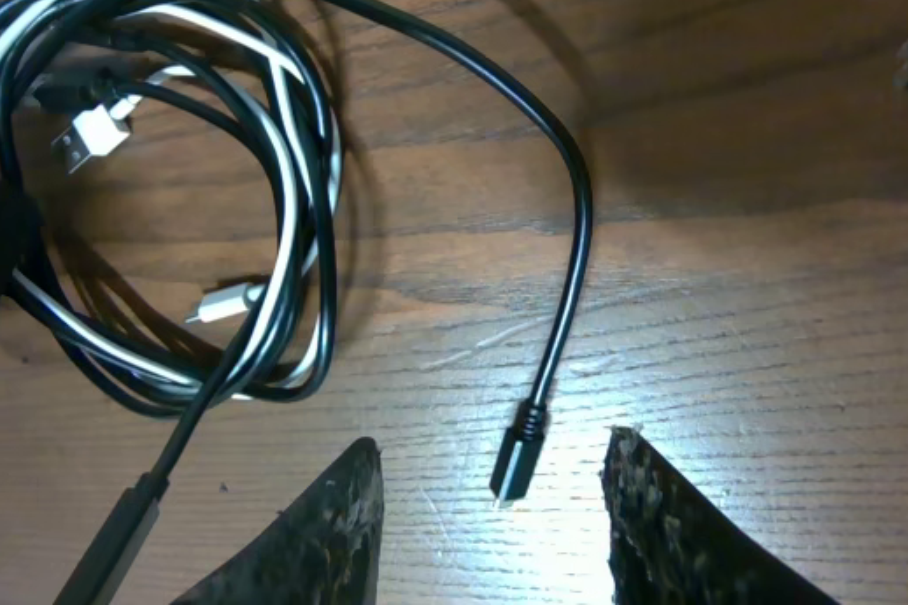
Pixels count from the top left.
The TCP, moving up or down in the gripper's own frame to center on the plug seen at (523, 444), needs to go 38 mm down.
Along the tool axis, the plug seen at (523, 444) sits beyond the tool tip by 58 mm.
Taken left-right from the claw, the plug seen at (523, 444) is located 12 mm right.
